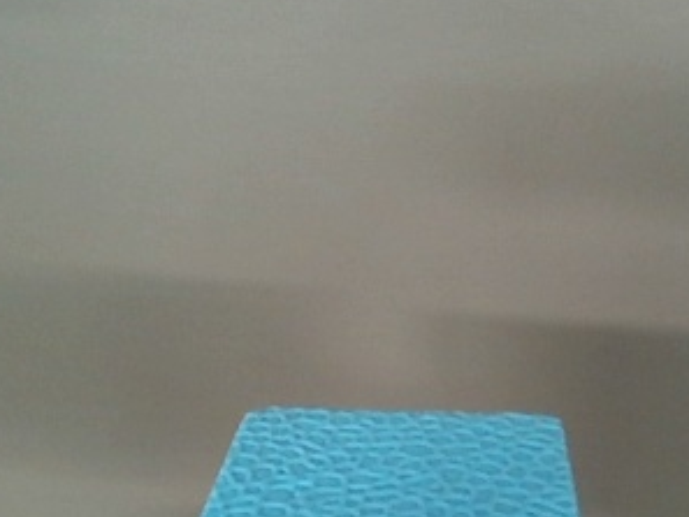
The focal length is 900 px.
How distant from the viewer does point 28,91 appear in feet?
0.963

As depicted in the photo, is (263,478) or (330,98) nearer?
(263,478)

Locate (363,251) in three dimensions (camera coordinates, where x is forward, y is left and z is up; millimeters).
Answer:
(288, -7, 2)

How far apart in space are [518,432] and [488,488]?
2.0cm

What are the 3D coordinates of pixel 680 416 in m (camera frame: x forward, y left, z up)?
(0.284, -0.112, -0.052)

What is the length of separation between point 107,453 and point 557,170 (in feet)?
0.617

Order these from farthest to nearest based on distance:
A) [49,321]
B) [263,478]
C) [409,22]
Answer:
[49,321] > [409,22] > [263,478]

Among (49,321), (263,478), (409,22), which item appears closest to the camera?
(263,478)

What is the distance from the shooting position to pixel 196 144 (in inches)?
11.35

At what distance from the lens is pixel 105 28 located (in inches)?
11.13

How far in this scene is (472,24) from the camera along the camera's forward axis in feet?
0.858

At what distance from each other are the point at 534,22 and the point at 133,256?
5.74 inches

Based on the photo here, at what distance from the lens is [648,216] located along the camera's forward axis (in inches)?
10.51

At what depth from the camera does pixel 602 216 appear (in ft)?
0.885

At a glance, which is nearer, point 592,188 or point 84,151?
point 592,188

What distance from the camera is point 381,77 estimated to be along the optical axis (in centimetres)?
27.1

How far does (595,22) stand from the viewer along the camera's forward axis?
0.835ft

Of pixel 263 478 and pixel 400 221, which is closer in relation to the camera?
pixel 263 478

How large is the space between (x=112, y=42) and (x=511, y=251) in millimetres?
134

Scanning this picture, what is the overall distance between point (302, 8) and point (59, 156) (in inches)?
3.58

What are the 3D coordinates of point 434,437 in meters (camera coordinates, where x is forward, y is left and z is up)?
(0.156, -0.016, -0.032)

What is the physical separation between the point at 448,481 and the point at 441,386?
0.155 m

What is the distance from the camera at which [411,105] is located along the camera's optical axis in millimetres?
272
